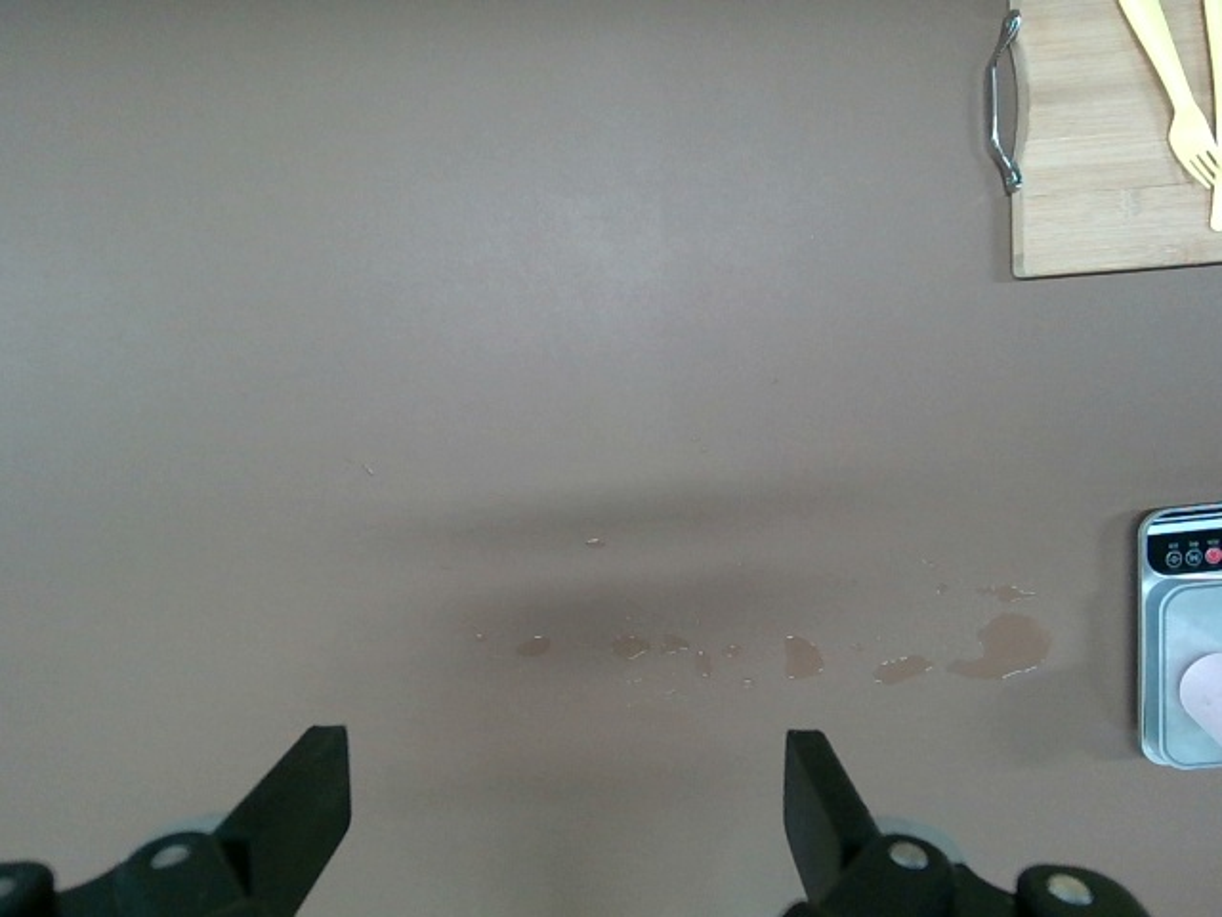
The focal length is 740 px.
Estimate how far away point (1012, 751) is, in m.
0.583
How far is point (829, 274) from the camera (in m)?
0.529
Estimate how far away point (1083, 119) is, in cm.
51.0
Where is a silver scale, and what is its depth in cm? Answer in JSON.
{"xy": [1177, 539], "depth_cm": 53.7}
